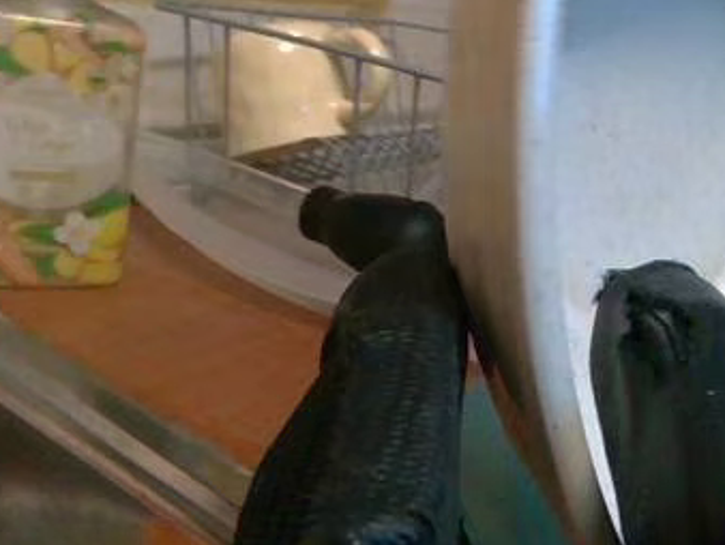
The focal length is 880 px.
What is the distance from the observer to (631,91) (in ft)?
0.438

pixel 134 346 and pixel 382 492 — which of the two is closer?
pixel 382 492

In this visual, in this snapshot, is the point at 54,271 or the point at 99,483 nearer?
the point at 99,483

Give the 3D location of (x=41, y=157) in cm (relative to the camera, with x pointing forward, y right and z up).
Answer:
(37.8, -13.4, 4.9)

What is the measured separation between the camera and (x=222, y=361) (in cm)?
37.2

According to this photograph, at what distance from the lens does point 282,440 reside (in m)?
0.069

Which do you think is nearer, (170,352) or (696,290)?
(696,290)

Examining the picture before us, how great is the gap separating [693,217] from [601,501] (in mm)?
86

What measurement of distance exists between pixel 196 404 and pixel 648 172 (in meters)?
0.237

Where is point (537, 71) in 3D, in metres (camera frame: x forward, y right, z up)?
(0.063, 0.013, 0.015)

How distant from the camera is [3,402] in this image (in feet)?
1.041

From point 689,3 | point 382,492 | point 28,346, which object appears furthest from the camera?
point 28,346

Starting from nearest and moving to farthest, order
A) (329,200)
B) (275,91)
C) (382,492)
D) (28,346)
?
1. (382,492)
2. (28,346)
3. (329,200)
4. (275,91)

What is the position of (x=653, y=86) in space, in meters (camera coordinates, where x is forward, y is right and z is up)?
(0.136, 0.048, 0.030)

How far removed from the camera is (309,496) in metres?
0.062

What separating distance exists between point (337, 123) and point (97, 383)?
0.771 feet

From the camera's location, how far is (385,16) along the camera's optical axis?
2.435 feet

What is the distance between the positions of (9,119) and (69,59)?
3.5cm

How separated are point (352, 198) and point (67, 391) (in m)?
0.159

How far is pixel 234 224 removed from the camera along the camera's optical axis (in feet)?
1.546

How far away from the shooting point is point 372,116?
52.0cm

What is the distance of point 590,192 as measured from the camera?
0.434ft

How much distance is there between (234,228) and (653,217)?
34.6cm
